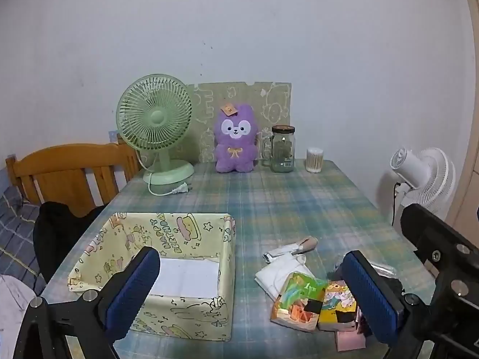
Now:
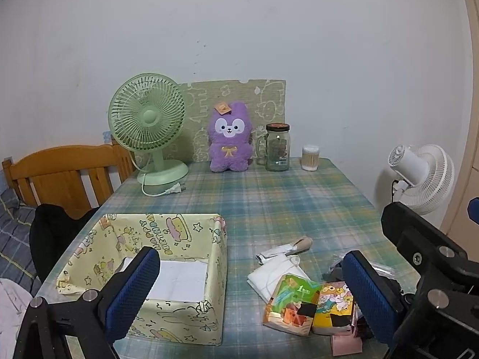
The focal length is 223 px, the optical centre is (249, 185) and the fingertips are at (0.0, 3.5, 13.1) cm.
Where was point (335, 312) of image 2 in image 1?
[340, 308]
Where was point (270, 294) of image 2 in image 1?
[278, 291]
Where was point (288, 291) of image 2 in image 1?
[295, 289]
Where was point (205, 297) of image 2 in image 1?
[219, 293]
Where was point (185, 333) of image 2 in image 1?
[196, 329]
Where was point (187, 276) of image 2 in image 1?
[196, 274]
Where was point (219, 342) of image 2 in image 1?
[228, 338]
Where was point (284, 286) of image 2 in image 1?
[292, 283]
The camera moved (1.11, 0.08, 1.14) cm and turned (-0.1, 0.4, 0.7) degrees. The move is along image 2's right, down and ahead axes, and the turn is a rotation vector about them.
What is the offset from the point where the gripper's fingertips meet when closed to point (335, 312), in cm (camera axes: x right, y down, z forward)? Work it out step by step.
Same point in image 1: (340, 308)
Lens distortion: too large to triangulate
Depth by eye: about 22.3 cm
Right of the camera: about 10.4 cm
Down from the camera: about 15.2 cm
From the fingertips = (right, down, depth) - fingertips = (10.4, 15.2, 22.3) - (0.0, 3.5, 13.1) = (10.4, 11.7, 9.2) cm
Between the fingers? no
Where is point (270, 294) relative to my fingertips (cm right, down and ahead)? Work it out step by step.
Same point in image 1: (278, 291)
Lens distortion: too large to triangulate
Depth by eye: about 27.6 cm
Right of the camera: about 2.8 cm
Down from the camera: about 14.7 cm
From the fingertips = (right, down, depth) - fingertips = (2.8, 14.7, 27.6) - (0.0, 3.5, 13.1) = (2.8, 11.2, 14.5) cm
Between the fingers? no
